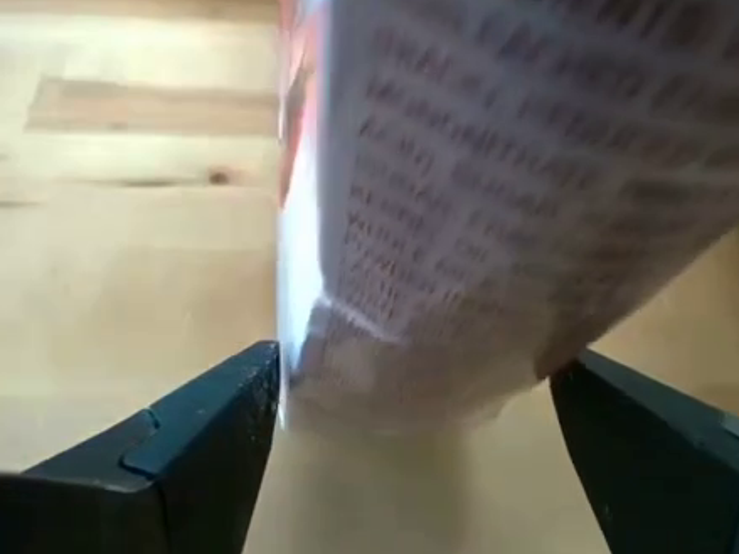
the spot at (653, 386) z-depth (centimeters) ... 8.4
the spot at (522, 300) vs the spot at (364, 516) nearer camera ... spot at (522, 300)
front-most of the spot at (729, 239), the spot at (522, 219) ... spot at (522, 219)
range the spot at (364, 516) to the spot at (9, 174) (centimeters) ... 15.1
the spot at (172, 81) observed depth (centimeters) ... 19.6
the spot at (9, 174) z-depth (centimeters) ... 17.3
